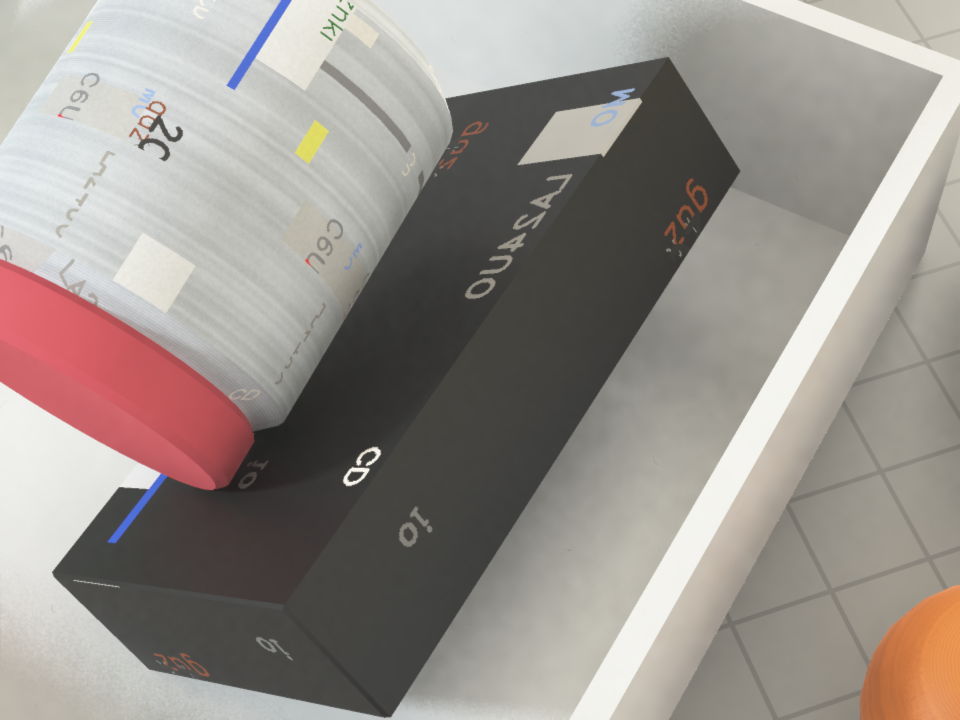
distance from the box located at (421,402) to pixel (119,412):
6 cm
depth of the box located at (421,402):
38 cm
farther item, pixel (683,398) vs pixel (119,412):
pixel (683,398)
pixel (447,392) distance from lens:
38 cm
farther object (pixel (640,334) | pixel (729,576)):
pixel (640,334)
